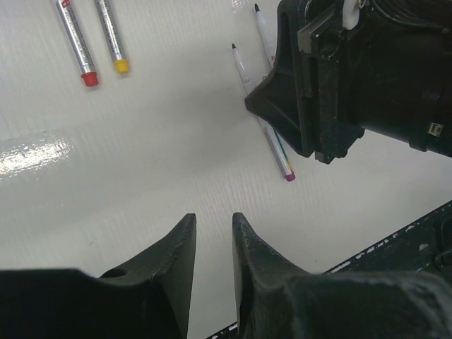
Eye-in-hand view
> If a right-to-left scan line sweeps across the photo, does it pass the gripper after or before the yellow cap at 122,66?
before
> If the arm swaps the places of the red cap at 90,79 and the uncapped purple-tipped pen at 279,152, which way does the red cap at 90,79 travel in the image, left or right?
right
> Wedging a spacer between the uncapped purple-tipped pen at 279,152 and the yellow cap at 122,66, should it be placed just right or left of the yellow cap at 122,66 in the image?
right
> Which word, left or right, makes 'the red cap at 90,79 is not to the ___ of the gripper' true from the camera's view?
right
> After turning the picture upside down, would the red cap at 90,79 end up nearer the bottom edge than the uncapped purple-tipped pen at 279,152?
yes
